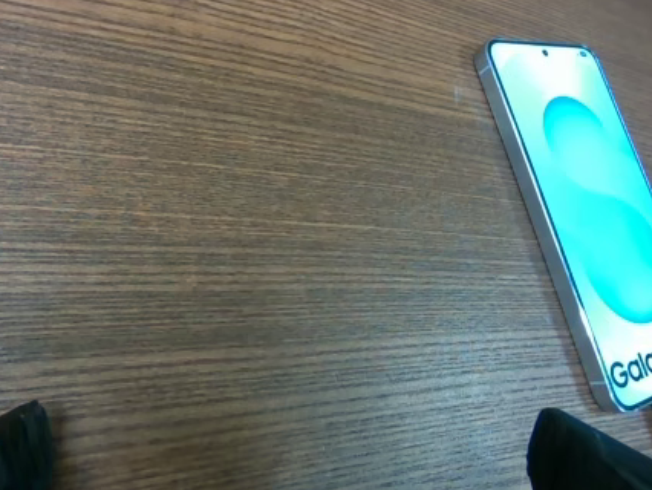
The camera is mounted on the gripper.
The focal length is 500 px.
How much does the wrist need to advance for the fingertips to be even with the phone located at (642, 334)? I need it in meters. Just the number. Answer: 0.078
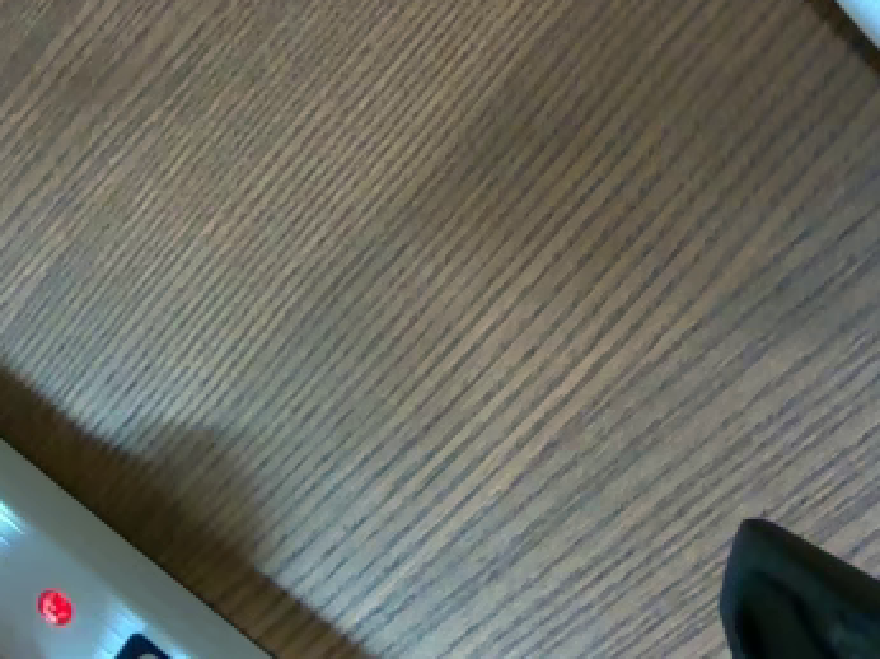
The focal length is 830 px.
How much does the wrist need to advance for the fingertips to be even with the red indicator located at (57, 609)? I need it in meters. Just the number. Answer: 0.043
